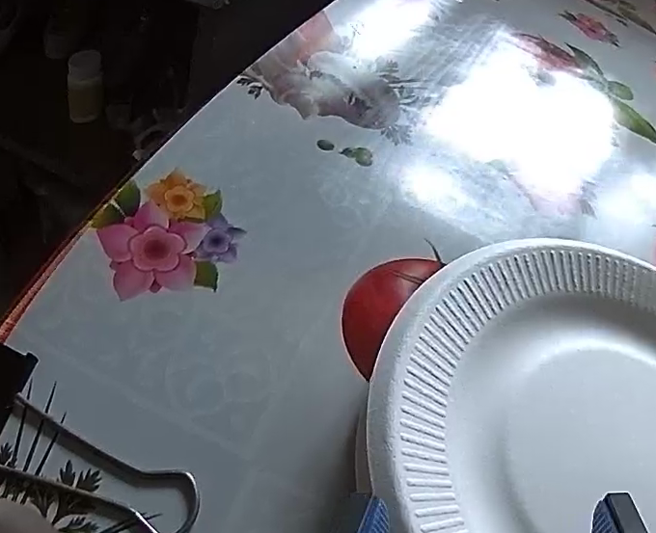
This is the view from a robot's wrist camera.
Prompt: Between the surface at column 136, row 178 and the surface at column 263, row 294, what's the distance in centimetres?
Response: approximately 7 centimetres

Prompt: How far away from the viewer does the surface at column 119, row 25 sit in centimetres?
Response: approximately 68 centimetres

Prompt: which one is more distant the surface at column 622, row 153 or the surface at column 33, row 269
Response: the surface at column 33, row 269

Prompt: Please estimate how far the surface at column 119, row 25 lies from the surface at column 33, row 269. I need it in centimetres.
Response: approximately 42 centimetres

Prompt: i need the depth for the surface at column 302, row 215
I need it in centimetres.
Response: approximately 23 centimetres

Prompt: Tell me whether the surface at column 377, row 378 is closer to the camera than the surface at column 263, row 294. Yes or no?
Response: yes

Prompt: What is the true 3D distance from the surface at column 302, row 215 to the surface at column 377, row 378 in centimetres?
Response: approximately 9 centimetres

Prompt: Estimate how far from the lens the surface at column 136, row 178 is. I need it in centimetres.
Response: approximately 22 centimetres

